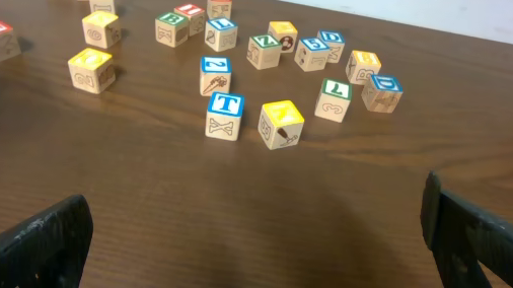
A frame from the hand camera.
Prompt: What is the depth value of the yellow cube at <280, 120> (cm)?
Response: ~28.4 centimetres.

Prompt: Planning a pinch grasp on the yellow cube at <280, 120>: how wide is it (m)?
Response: ~0.043 metres.

